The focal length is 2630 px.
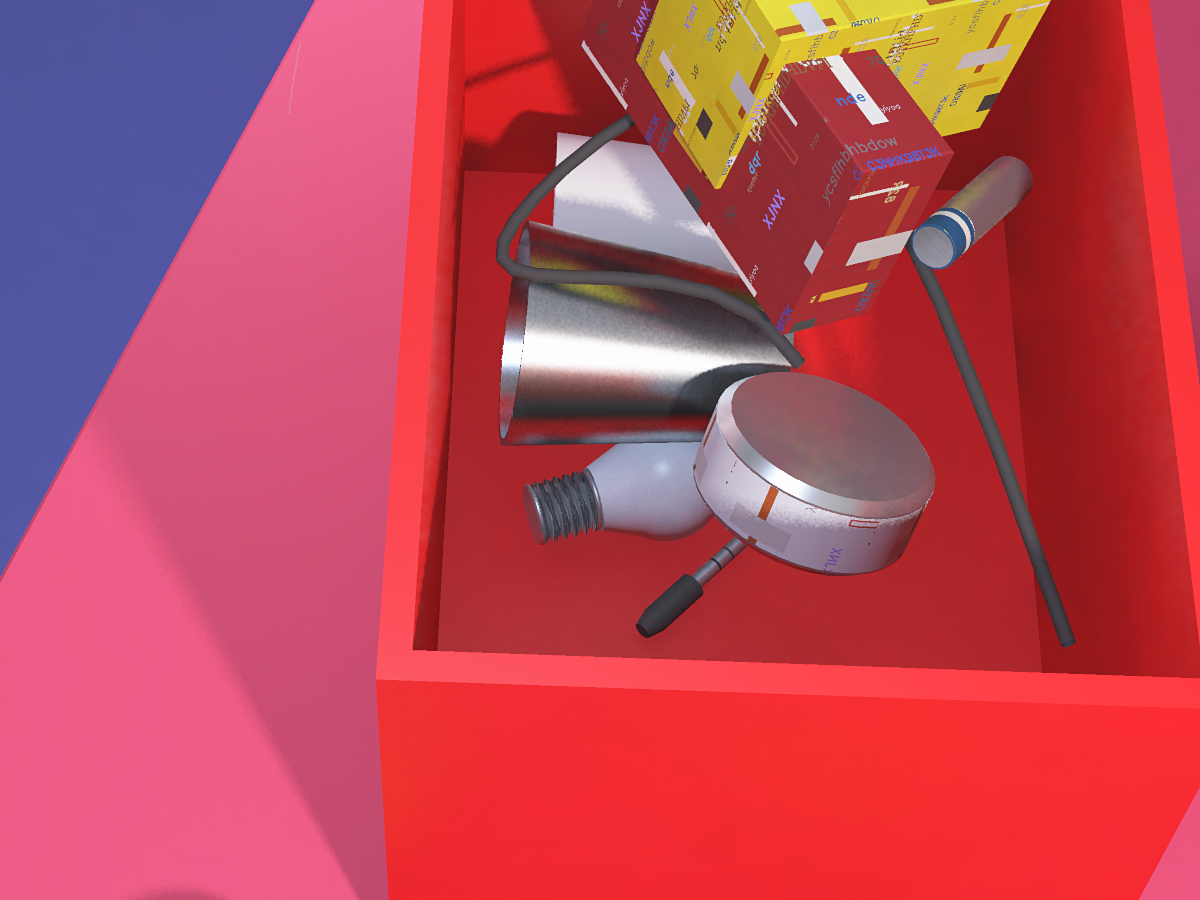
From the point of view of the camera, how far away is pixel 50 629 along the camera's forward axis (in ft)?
3.400

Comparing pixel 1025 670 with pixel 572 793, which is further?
pixel 1025 670

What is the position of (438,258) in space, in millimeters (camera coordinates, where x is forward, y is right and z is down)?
(884, -54, -64)

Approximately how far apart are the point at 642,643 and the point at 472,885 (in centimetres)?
16.2

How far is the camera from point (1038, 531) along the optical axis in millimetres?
1060

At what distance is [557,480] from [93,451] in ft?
0.645

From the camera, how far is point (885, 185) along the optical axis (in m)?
0.895

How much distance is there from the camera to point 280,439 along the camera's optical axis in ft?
3.573

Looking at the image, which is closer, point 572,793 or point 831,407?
point 572,793

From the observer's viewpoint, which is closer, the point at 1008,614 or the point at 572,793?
the point at 572,793

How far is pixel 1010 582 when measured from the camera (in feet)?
3.491

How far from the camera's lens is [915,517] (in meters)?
0.950

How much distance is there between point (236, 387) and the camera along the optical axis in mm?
1102

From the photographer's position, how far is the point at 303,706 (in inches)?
40.27

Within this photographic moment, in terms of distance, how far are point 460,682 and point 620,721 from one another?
0.054m

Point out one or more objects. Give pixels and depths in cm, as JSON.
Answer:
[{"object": "box", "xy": [795, 172], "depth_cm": 91.3}]

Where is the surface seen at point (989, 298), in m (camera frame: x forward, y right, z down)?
(1.141, 0.169, -0.066)

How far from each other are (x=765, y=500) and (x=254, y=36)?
135.3 cm
